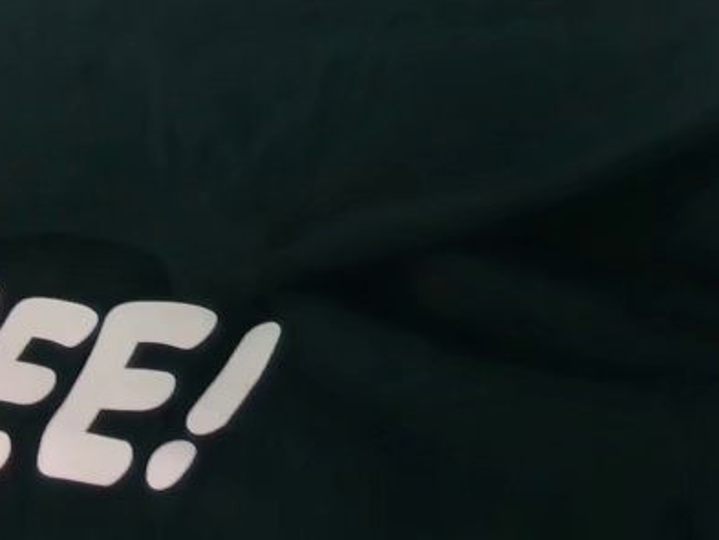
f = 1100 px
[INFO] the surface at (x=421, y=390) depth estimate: 26.3 cm
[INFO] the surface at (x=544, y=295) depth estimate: 26.4 cm
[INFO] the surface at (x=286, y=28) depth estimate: 37.5 cm
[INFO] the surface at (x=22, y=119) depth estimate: 40.5 cm
